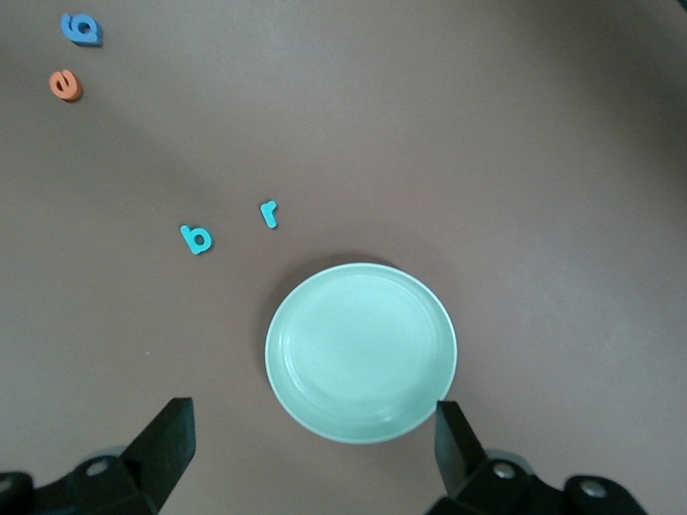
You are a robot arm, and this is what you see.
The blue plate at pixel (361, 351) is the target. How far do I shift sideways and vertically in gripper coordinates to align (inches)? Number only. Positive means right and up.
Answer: [1.2, -2.9]
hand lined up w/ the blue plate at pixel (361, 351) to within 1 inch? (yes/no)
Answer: no
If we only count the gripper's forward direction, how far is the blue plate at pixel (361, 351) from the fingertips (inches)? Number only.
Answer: 11.0
